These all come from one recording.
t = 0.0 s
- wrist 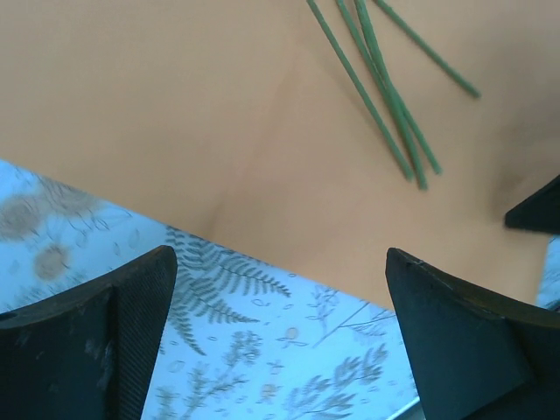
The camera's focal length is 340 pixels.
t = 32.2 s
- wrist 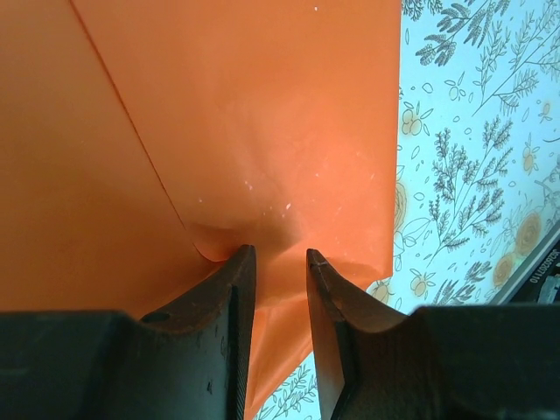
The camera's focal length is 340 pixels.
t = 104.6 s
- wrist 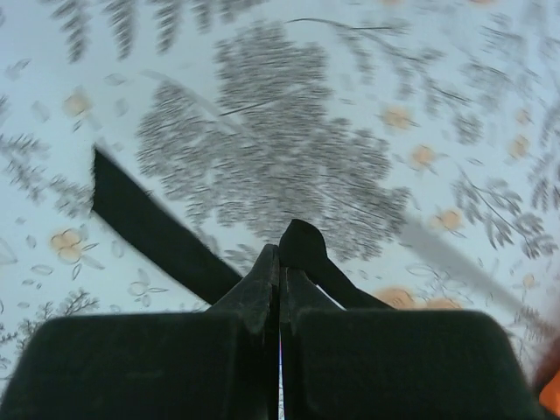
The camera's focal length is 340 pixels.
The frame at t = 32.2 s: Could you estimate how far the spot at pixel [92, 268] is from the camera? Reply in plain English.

That's 123 mm.

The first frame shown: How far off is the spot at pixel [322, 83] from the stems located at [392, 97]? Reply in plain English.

~61 mm

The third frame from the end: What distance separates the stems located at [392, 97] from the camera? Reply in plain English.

About 290 mm.

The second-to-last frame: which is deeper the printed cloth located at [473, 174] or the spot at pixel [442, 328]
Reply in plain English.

The printed cloth located at [473, 174], by depth.

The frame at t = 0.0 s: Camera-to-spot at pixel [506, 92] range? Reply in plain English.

315 mm from the camera.

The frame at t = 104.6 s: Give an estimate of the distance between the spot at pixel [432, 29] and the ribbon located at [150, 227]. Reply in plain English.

About 184 mm, straight-line.

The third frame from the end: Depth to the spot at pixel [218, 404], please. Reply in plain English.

233 mm or so.

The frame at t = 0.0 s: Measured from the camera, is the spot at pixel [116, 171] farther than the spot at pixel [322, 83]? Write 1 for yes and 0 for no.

0

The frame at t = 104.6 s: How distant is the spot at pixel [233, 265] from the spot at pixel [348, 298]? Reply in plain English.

Straight line: 74 mm.

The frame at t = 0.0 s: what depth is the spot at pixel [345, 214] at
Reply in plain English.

I'd say 270 mm.

